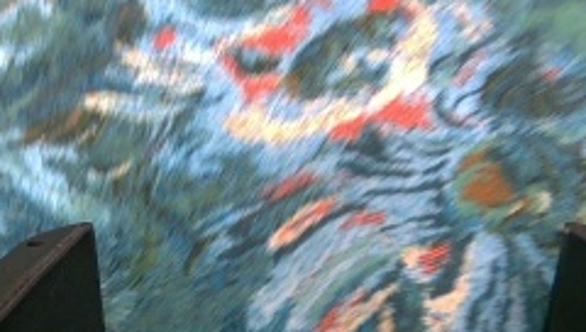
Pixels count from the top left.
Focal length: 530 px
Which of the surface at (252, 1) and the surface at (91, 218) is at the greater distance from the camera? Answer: surface at (252, 1)
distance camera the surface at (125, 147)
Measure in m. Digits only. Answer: 0.135
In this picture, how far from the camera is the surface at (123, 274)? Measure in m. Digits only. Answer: 0.119
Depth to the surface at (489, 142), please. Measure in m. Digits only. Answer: 0.132
